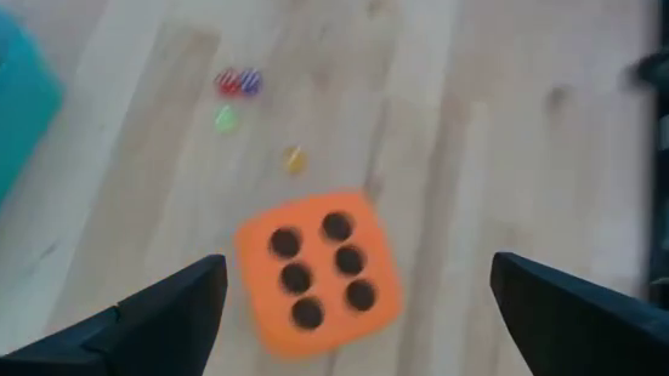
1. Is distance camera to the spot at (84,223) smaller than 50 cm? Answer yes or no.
yes
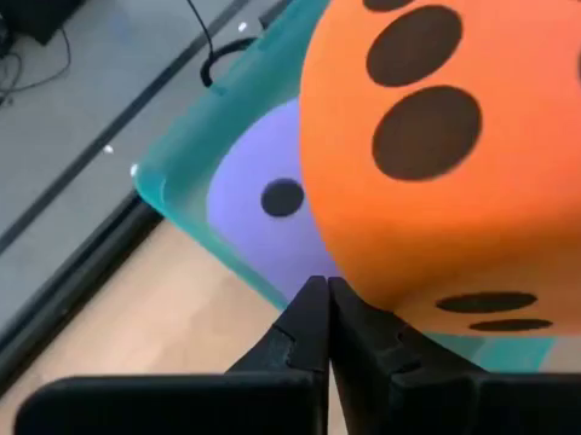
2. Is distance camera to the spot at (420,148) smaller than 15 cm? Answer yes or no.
yes
